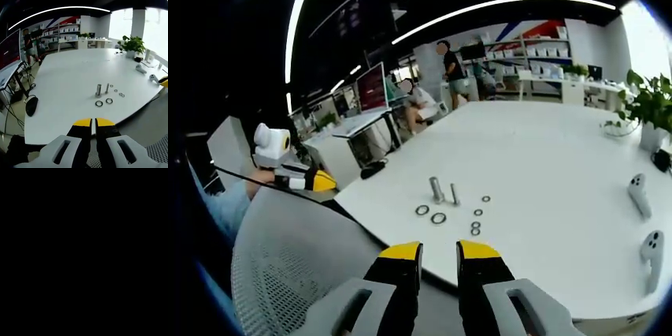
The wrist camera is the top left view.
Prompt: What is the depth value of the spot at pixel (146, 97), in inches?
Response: 12.6 inches

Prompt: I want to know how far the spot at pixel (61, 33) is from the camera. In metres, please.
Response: 4.215 metres

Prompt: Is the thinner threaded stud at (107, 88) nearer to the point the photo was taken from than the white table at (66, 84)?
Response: yes

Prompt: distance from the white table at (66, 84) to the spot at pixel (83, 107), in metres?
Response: 0.197 metres

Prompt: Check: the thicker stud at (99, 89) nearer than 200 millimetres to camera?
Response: no

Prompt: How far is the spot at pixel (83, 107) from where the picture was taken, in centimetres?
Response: 31.4 centimetres

